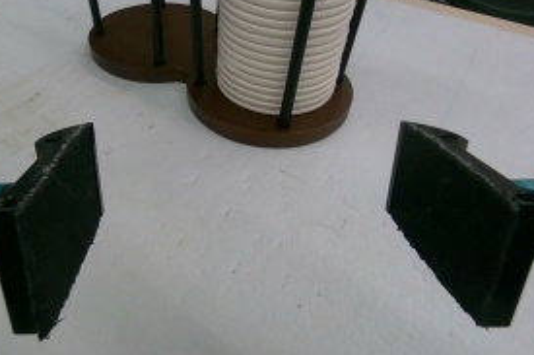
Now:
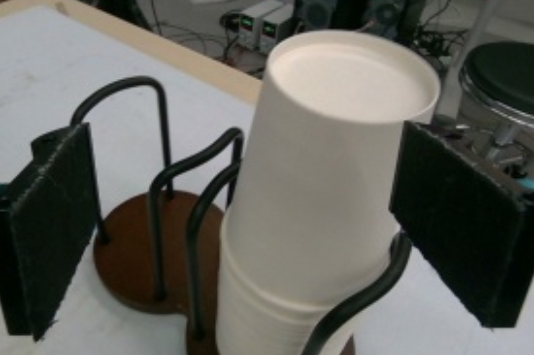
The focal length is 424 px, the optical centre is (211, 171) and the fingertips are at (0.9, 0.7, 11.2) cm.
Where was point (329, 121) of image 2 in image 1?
out of view
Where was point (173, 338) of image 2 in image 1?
[175, 96]
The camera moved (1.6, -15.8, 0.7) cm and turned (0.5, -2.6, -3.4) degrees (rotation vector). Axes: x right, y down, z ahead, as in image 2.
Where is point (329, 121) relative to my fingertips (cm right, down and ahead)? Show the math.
Match in image 1: out of view, so can't triangulate
Estimated depth ≈ 11.9 cm
Right of the camera = (x - centre x) * depth / focal length = (329 - 211) * 11.9 / 424 = 3.3 cm
Down from the camera = (y - centre y) * depth / focal length = (121 - 171) * 11.9 / 424 = -1.4 cm
From the fingertips = (right, down, depth) - fingertips = (3.3, -1.4, 11.9) - (0.9, 0.7, 11.2) = (2.4, -2.1, 0.7) cm
Between the fingers? maybe
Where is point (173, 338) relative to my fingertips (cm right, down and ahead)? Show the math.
Match in image 1: (175, 96)
Lens distortion: small
Corrected for the turn = (175, 96) rotated by (-0.5, 2.6, 3.4) degrees = (199, 99)
Disparity in y = 99 - 338 = -239 px
Pixels from centre = 99 - 171 = -72 px
Depth = (focal length * move down - pixels from centre * move ahead) / disparity = (424 * (-15.8) - (-72) * 0.7) / (-239) = (-6699.2 - (-50.4)) / (-239) = -6648.8 / (-239) = 27.8 cm
Right of the camera = (x - centre x) * depth / focal length = (173 - 211) * 27.8 / 424 = -2.5 cm
Down from the camera = (y - centre y) * depth / focal length = (338 - 171) * 27.8 / 424 = 10.9 cm
From the fingertips = (right, down, depth) - fingertips = (-2.5, 10.9, 27.8) - (0.9, 0.7, 11.2) = (-3.4, 10.2, 16.6) cm
Between the fingers? no
